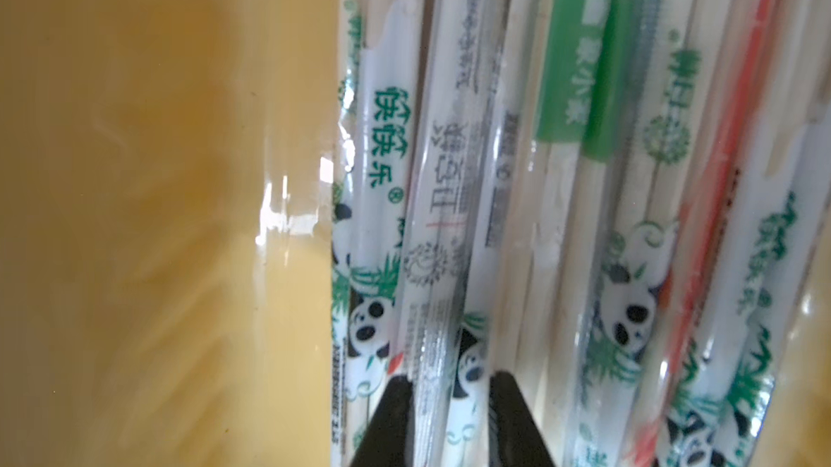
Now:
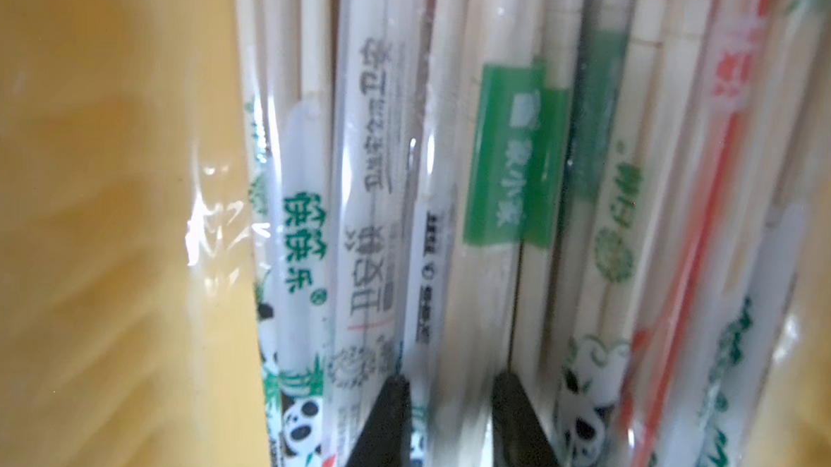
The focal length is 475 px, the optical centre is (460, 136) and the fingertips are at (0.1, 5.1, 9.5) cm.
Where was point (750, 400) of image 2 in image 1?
[792, 295]
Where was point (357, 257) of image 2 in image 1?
[441, 153]
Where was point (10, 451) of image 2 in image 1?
[90, 344]
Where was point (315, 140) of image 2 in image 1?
[409, 36]
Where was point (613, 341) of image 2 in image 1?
[667, 220]
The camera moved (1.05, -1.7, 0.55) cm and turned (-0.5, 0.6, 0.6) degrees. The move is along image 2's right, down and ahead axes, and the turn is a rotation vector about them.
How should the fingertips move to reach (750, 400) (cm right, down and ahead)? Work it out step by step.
In image 1: (792, 295)
Lens distortion: small
Corrected for the turn = (792, 295) rotated by (0.5, -0.6, -0.6) degrees = (785, 286)
Shift in y = 286 - 400 = -114 px
Pixels from centre = 286 - 136 = 150 px
Depth = (focal length × move down - pixels from centre × move ahead) / shift = (475 × (-1.7) - 150 × 0.55) / (-114) = (-807.5 - 82.5) / (-114) = -890 / (-114) = 7.8 cm
Right of the camera ≈ 4.8 cm
Down from the camera ≈ 4.1 cm
Offset = (right, down, depth) - fingertips = (4.8, 4.1, 7.8) - (0.1, 5.1, 9.5) = (4.7, -1.0, -1.7) cm
Would the fingertips close on that exact spot? maybe
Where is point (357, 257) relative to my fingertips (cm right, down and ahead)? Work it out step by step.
In image 1: (441, 153)
Lens distortion: small
Corrected for the turn = (441, 153) rotated by (0.5, -0.6, -0.6) degrees = (436, 149)
Shift in y = 149 - 257 = -108 px
Pixels from centre = 149 - 136 = 13 px
Depth = (focal length × move down - pixels from centre × move ahead) / shift = (475 × (-1.7) - 13 × 0.55) / (-108) = (-807.5 - 7.15) / (-108) = -814.65 / (-108) = 7.5 cm
Right of the camera = (x - centre x) × depth / focal length = (357 - 460) × 7.5 / 475 = -1.6 cm
Down from the camera = (y - centre y) × depth / focal length = (257 - 136) × 7.5 / 475 = 1.9 cm
Offset = (right, down, depth) - fingertips = (-1.6, 1.9, 7.5) - (0.1, 5.1, 9.5) = (-1.7, -3.2, -2.0) cm
Would the fingertips close on that exact spot? no
